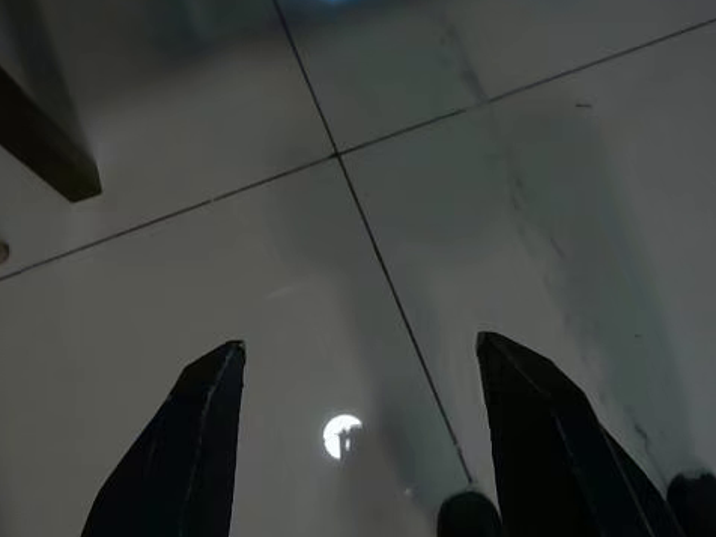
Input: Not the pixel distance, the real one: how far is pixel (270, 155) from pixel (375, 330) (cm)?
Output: Taking depth into account, pixel (270, 155) and pixel (375, 330) are 25.7 cm apart.
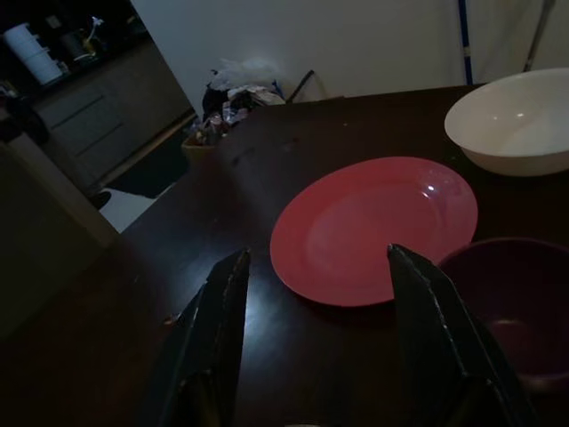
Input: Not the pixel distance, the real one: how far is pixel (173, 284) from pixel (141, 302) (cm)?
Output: Taking depth into account, pixel (173, 284) and pixel (141, 302) are 4.5 cm apart.
